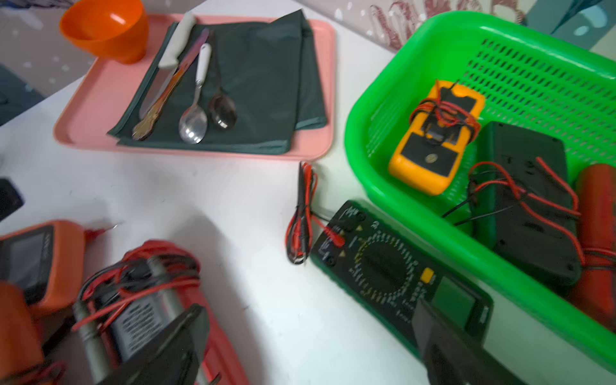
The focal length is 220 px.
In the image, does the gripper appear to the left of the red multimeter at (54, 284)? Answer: no
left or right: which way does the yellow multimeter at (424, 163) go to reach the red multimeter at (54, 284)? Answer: left
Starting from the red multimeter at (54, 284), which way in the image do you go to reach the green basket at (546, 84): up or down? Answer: up
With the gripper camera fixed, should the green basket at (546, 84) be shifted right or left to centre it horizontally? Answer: left
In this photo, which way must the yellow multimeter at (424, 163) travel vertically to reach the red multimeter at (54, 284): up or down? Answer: down
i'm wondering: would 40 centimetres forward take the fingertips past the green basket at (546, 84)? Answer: yes
